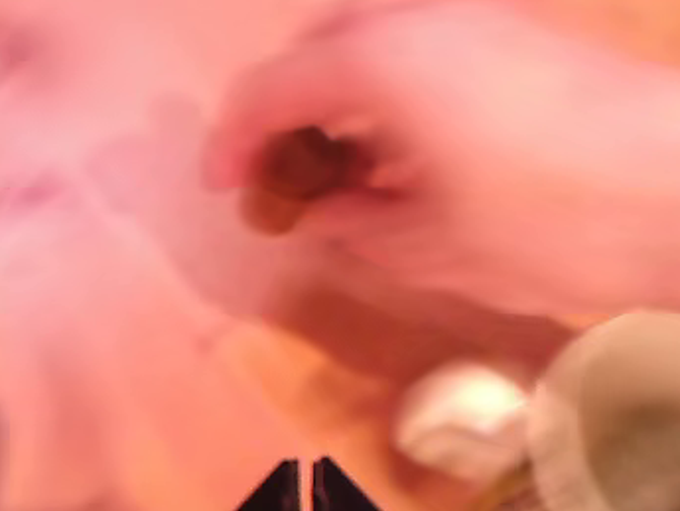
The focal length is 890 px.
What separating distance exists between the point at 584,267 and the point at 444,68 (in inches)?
2.27

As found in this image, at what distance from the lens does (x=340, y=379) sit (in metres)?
0.32

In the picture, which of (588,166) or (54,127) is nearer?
(588,166)

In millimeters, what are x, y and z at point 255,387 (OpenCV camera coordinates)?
(-30, 46, 309)

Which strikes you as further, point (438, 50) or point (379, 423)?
point (379, 423)

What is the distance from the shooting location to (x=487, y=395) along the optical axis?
24.7cm

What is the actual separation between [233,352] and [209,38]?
0.14 metres

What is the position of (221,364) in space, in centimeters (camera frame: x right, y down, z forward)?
(-4.2, 3.8, 31.1)

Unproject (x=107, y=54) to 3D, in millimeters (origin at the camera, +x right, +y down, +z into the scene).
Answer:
(-95, -83, 362)

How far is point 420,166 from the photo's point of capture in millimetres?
217

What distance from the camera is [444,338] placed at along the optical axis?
330 mm

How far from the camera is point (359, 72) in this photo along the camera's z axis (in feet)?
0.70

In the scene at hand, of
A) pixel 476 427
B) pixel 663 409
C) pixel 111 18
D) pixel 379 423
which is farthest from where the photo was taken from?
pixel 111 18

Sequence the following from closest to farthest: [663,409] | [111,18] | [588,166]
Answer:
1. [588,166]
2. [663,409]
3. [111,18]

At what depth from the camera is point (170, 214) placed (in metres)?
0.33

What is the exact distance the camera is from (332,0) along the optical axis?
1.296 feet

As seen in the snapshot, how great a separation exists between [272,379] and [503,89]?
14.4cm

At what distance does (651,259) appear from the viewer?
0.698 feet

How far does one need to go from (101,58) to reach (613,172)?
0.753 feet

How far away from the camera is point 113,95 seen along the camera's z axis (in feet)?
1.16

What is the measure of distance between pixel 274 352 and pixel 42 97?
0.457 feet

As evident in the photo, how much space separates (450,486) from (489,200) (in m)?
0.13
